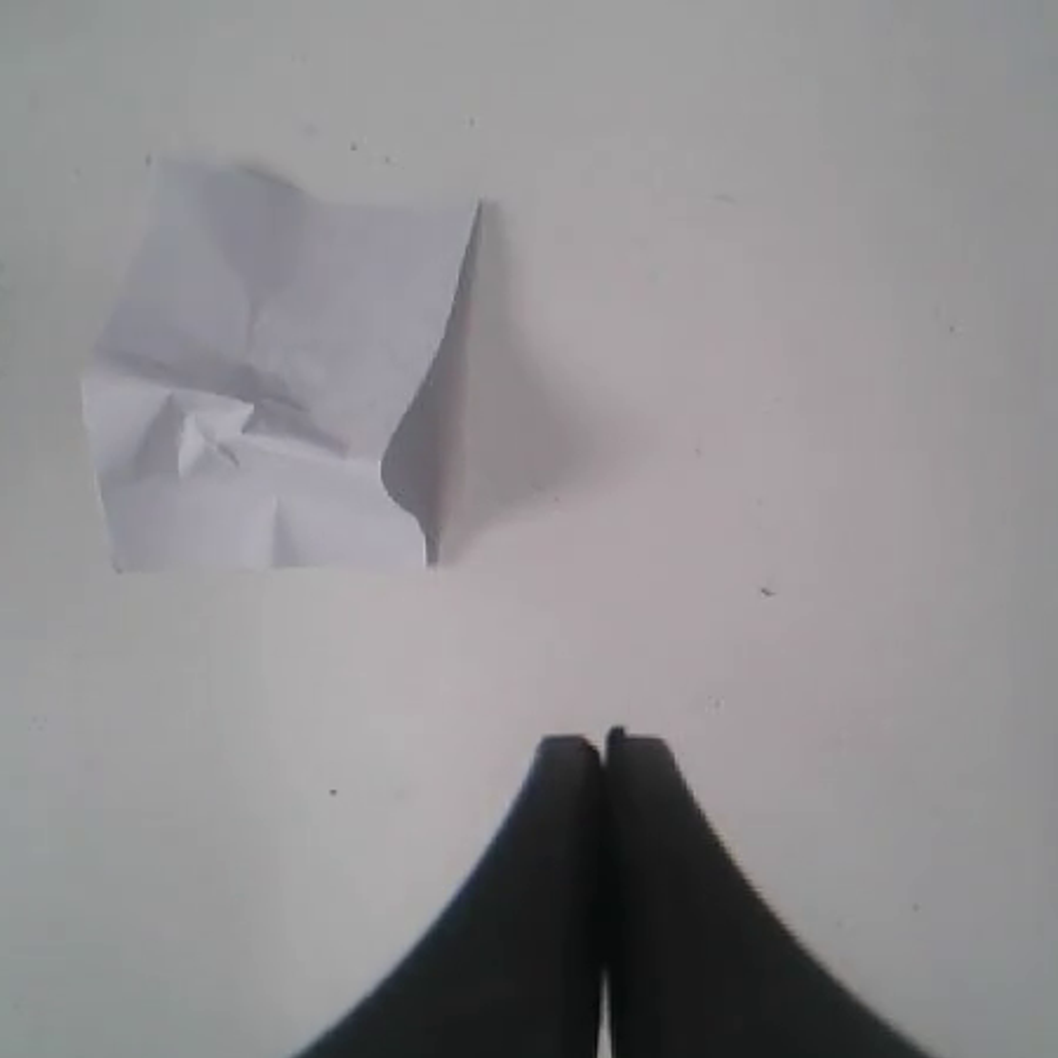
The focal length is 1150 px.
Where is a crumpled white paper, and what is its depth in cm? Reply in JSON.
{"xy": [276, 375], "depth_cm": 36.0}
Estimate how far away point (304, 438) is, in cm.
33.9
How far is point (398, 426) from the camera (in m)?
0.335
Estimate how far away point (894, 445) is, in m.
0.339
